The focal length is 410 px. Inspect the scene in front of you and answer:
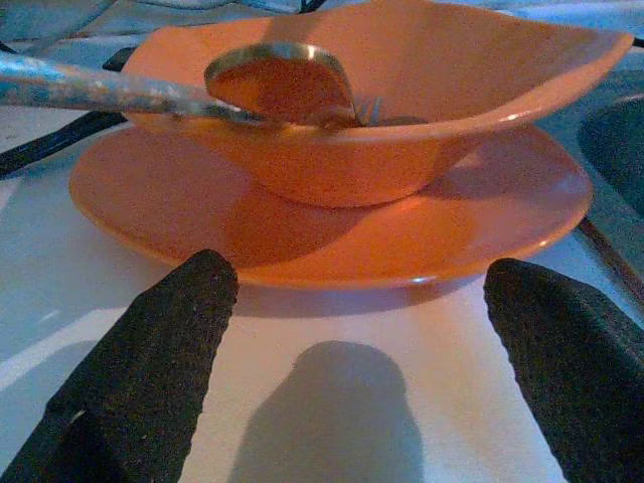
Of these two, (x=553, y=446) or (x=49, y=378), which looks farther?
(x=49, y=378)

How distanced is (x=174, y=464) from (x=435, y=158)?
111 mm

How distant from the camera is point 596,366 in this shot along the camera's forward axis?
0.208 feet

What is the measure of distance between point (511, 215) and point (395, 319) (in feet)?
0.213

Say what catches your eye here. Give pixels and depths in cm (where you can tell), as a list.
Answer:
- orange plate (331, 231): 16.2 cm
- spoon (272, 86)

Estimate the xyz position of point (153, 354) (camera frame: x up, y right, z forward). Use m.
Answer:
(-0.018, -0.027, 0.064)

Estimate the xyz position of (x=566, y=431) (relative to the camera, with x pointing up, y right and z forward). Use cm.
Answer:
(-3.3, 4.1, 7.0)

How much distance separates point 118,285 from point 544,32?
207mm

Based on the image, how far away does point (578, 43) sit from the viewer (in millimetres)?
155

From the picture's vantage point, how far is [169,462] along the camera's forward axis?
0.221 feet

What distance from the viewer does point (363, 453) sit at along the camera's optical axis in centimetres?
10.2

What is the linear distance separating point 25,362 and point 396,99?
0.210m

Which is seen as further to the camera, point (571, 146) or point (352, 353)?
point (571, 146)

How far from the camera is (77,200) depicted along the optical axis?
0.165 meters

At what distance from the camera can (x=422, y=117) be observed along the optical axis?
22.3 cm

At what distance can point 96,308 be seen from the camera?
5.75 inches

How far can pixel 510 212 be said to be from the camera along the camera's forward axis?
0.160 metres

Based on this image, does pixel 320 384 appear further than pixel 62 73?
Yes
